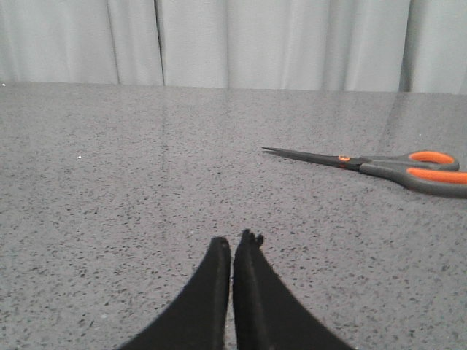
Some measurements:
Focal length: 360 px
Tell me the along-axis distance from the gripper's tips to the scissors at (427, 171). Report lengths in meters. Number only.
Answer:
0.196
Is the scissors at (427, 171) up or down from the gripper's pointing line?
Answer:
down
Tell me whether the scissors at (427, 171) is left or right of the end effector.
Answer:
right
